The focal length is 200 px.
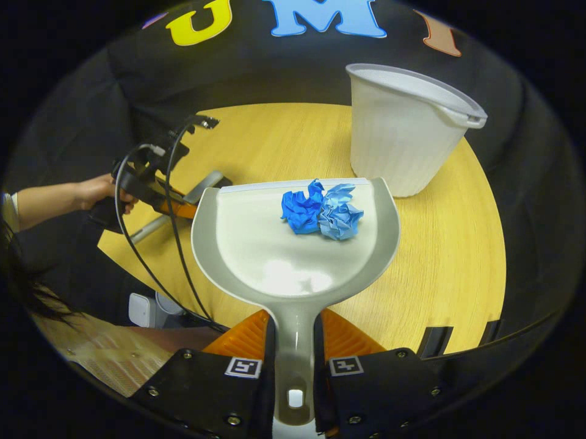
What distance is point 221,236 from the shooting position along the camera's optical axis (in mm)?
181

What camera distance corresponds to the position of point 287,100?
0.563 metres

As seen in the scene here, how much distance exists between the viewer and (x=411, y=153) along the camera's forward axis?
0.726ft

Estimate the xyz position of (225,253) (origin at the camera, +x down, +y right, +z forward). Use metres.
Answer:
(0.036, -0.063, 0.172)

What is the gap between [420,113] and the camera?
0.151 m

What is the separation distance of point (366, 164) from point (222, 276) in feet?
0.958

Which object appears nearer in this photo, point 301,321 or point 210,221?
point 301,321

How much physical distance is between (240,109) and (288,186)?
2.078 feet

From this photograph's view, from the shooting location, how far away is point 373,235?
0.167 meters

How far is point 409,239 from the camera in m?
0.303

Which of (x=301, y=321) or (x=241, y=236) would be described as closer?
(x=301, y=321)

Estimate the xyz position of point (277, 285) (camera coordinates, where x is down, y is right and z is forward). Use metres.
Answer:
(0.063, -0.013, 0.157)

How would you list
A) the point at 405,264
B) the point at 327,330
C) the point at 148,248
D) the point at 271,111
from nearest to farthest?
the point at 327,330 → the point at 405,264 → the point at 148,248 → the point at 271,111

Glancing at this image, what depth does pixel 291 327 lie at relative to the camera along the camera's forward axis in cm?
11.0

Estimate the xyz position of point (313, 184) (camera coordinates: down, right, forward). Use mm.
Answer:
(-38, 20, 185)

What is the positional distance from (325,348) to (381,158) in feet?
0.929

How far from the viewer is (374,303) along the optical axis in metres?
0.266

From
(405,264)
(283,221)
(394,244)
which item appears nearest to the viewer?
(394,244)

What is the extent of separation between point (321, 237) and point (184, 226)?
0.346 meters

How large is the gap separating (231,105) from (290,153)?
437mm

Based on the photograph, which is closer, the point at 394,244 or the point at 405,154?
the point at 394,244

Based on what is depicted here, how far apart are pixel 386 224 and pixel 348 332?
10.8 centimetres

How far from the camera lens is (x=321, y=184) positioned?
7.40 inches
